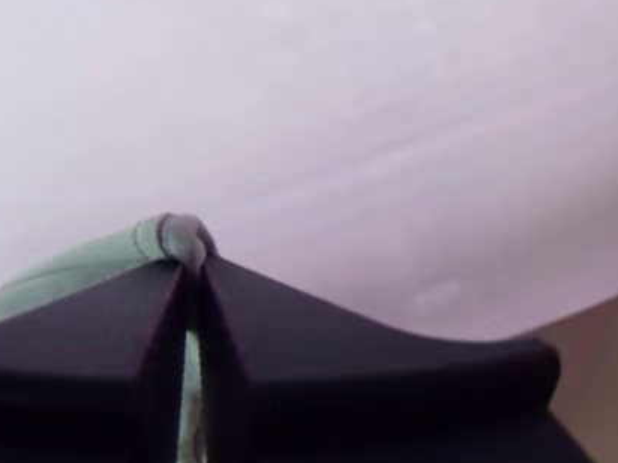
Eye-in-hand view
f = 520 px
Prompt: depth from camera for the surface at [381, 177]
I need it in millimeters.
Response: 472 mm

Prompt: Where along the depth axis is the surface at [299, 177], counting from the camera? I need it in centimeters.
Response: 47 cm

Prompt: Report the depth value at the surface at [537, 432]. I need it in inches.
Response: 2 in

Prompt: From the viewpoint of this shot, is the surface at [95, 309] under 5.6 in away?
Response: yes

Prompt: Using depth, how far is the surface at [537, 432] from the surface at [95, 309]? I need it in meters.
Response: 0.05 m

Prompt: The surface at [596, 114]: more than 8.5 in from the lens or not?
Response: yes

